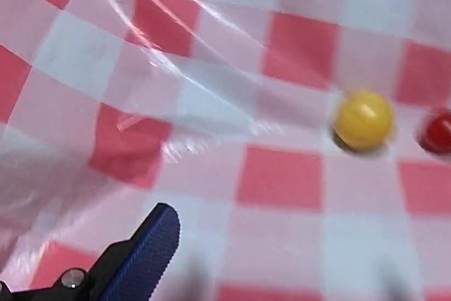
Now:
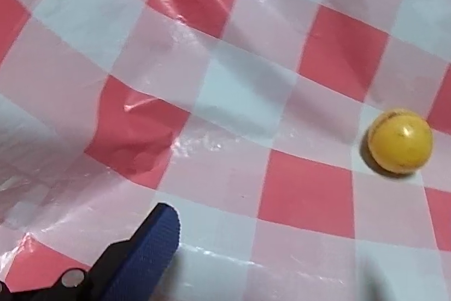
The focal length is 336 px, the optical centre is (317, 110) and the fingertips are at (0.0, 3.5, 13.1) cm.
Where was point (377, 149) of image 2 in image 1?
[343, 131]
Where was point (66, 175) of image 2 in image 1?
[76, 186]
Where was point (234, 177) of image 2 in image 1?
[216, 172]
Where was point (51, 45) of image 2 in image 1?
[51, 87]
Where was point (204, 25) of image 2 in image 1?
[175, 48]
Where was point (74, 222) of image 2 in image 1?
[87, 225]
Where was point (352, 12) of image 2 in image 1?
[303, 11]
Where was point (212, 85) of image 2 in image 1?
[188, 97]
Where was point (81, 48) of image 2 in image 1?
[75, 85]
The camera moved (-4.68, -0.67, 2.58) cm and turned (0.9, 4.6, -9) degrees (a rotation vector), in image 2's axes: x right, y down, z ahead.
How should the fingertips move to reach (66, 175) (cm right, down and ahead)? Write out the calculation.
In image 1: (76, 186)
Lens distortion: too large to triangulate
Depth ≈ 12.6 cm
Right of the camera ≈ -12.1 cm
Down from the camera ≈ 3.1 cm
Offset = (right, down, depth) - fingertips = (-12.1, 3.1, 12.6) - (0.0, 3.5, 13.1) = (-12.1, -0.4, -0.5) cm
Would closing now pinch that exact spot? no
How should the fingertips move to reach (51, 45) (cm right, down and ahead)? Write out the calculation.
In image 1: (51, 87)
Lens distortion: too large to triangulate
Depth ≈ 12.6 cm
Right of the camera ≈ -13.3 cm
Down from the camera ≈ -3.2 cm
Offset = (right, down, depth) - fingertips = (-13.3, -3.2, 12.6) - (0.0, 3.5, 13.1) = (-13.3, -6.7, -0.5) cm
Would closing now pinch that exact spot? no
